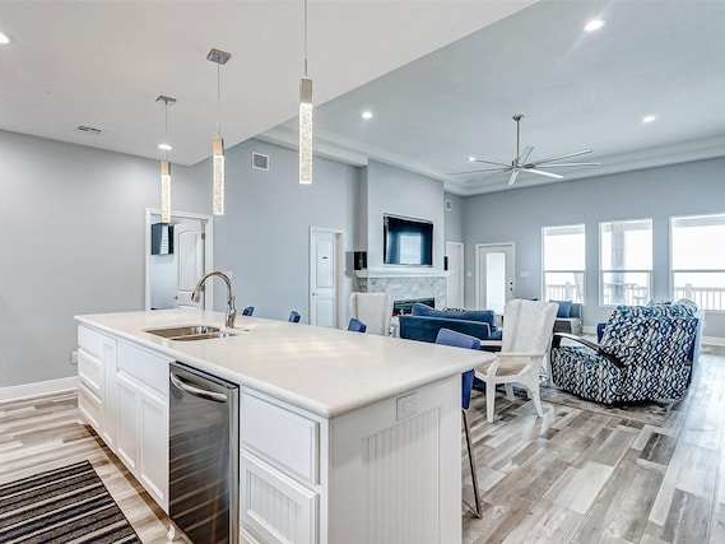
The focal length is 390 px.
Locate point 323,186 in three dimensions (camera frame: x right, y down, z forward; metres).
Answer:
(-0.67, -1.43, 6.58)

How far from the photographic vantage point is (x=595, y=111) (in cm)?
529

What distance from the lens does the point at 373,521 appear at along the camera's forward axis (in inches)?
50.0

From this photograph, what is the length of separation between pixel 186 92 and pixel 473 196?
825cm

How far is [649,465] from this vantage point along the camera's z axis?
2.62m

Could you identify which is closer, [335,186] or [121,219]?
[121,219]

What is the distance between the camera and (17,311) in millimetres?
3847

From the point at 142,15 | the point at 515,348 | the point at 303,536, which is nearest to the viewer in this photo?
the point at 303,536

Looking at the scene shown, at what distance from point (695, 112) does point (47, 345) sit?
8.43 metres

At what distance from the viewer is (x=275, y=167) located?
5.92 meters

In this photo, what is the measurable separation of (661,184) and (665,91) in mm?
3452

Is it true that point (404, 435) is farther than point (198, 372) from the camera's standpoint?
No

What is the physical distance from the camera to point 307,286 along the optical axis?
251 inches

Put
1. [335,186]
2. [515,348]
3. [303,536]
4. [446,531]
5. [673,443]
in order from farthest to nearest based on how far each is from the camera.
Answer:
1. [335,186]
2. [515,348]
3. [673,443]
4. [446,531]
5. [303,536]

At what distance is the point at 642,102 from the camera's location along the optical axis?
5056 mm

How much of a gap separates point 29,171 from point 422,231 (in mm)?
6284

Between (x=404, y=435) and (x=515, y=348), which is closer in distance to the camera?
(x=404, y=435)

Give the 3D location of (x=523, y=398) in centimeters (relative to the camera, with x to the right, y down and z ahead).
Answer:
(161, 127, 403)

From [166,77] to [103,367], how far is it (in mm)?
2074

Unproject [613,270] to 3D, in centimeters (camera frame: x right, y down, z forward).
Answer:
(498, -2, 803)

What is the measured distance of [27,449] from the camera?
2.75 meters

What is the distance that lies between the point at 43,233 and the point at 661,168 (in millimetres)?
9655

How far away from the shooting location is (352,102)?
4893 millimetres
